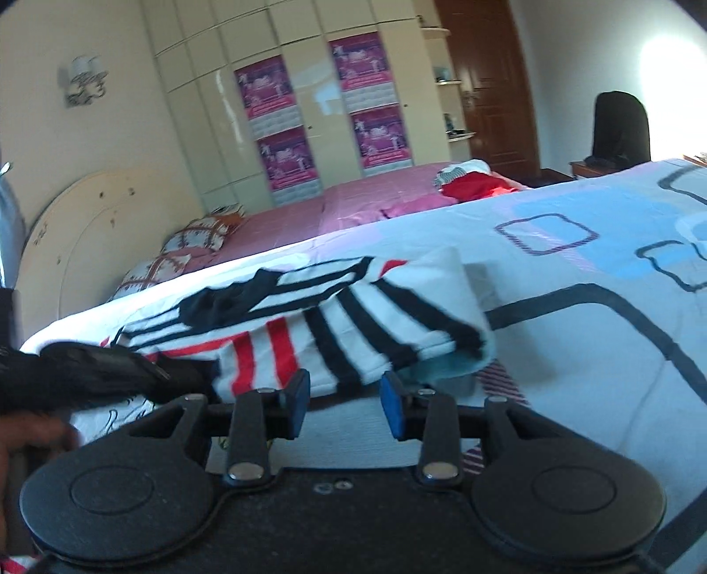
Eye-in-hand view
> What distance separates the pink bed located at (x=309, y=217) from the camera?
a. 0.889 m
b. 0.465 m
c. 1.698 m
c
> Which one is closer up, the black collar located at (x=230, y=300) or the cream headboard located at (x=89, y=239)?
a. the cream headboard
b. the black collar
b
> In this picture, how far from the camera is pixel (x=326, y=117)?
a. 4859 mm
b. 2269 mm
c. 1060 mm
b
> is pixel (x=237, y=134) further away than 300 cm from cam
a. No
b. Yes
a
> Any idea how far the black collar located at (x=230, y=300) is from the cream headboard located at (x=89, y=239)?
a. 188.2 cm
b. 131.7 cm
b
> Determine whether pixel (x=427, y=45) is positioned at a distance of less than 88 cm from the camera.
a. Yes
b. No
b
